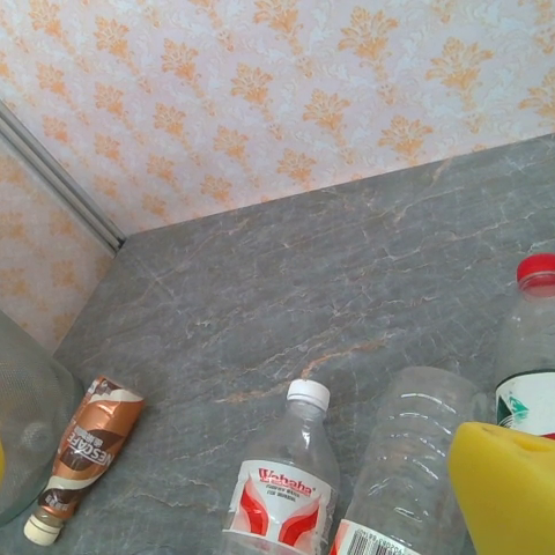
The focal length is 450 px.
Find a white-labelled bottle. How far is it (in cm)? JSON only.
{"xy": [282, 505], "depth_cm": 27.9}
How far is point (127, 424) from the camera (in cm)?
46.2
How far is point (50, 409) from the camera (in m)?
0.506
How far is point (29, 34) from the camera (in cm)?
60.5
